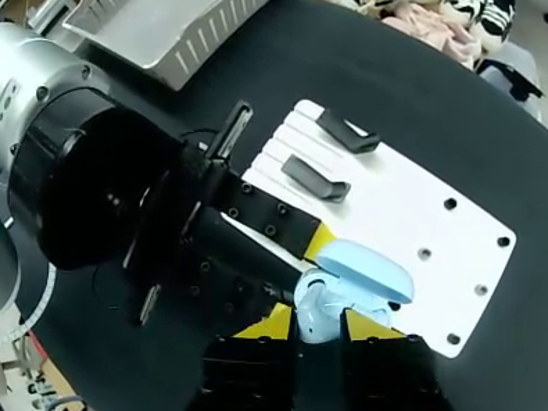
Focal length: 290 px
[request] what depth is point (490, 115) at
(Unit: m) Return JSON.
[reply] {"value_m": 0.286}
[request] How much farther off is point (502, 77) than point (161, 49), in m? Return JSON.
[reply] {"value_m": 0.425}
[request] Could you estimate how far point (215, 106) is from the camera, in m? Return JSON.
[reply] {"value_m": 0.344}
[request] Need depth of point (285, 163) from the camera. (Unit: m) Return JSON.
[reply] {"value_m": 0.281}
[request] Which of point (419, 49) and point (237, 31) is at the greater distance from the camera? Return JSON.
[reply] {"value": "point (237, 31)"}
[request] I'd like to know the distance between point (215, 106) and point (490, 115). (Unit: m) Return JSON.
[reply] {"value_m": 0.352}
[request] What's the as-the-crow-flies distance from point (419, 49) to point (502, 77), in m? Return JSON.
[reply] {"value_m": 0.906}
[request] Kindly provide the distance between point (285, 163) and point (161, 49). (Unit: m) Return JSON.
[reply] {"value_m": 0.297}
